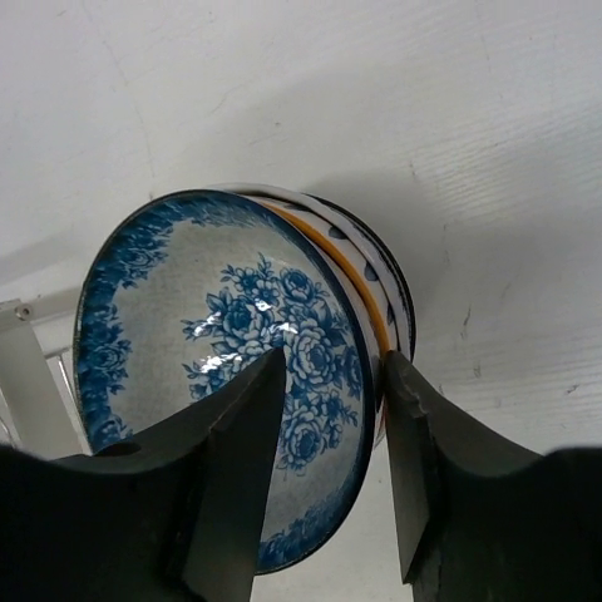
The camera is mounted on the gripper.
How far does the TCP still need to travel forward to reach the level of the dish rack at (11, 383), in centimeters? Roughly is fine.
That'd be 5cm.

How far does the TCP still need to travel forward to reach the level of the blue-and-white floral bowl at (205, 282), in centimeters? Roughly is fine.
That'd be 4cm.

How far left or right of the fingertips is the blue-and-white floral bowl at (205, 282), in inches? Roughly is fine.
Best guess: 2in left.

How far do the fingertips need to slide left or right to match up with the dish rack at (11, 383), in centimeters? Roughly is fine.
18cm left, more or less.

